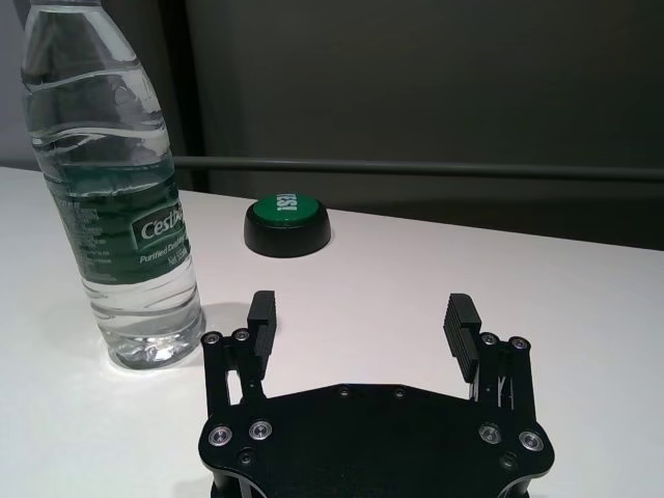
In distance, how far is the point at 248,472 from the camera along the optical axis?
0.304 ft

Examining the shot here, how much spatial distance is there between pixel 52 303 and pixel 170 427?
0.174 metres

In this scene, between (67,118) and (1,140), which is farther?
(1,140)

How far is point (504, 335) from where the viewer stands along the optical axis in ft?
0.949

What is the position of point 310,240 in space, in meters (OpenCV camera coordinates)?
(-0.022, -0.012, 0.381)

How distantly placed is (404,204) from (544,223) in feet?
1.056

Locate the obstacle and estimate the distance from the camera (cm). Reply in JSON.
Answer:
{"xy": [115, 197], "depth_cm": 20.2}

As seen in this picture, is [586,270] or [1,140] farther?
[1,140]

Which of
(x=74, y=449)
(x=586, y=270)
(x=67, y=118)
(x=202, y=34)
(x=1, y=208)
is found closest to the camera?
(x=67, y=118)

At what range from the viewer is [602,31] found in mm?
727

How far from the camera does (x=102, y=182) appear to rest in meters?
0.196

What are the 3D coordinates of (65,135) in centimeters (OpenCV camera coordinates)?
(-12.2, -5.4, 18.4)

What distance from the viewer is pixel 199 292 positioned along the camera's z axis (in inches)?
13.16

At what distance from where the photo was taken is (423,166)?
0.704 meters

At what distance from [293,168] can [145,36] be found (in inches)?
15.92

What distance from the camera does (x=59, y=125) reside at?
18.3cm

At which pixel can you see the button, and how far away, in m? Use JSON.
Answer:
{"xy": [287, 222], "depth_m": 0.368}

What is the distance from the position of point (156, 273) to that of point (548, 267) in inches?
12.73

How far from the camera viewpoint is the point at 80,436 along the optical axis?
0.220 meters
